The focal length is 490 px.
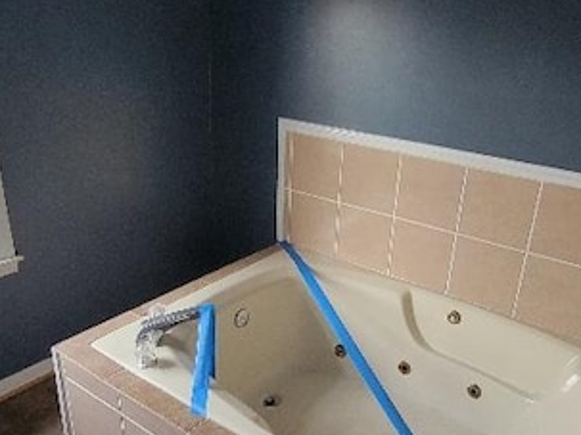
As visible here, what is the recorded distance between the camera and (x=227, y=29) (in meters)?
2.37

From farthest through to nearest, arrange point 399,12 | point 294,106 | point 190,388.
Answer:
point 294,106
point 399,12
point 190,388

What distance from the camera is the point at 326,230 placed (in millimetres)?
2263

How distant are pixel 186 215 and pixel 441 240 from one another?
1330 mm

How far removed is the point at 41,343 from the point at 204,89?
1.35m

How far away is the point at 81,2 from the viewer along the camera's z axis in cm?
196

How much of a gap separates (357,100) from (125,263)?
1306mm

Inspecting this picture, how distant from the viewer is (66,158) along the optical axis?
6.81 feet

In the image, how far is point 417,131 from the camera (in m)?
1.87

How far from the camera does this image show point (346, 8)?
1.94 m

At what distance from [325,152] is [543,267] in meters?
1.01

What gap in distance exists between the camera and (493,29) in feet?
5.28

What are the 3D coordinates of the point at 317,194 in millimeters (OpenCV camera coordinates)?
(140, -101, 2237)

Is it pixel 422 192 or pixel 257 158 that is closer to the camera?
pixel 422 192

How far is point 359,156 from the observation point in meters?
2.05

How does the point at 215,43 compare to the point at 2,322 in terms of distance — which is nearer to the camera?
the point at 2,322

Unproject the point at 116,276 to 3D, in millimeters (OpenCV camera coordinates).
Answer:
(-779, 279, 2379)

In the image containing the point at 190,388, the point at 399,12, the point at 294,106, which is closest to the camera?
the point at 190,388

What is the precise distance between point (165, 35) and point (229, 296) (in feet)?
3.85

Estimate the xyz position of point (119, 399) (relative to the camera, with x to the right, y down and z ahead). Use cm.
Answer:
(-48, 53, 147)

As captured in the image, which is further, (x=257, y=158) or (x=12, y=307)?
(x=257, y=158)

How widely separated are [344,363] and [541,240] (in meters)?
0.95

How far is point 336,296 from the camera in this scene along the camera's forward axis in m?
2.12
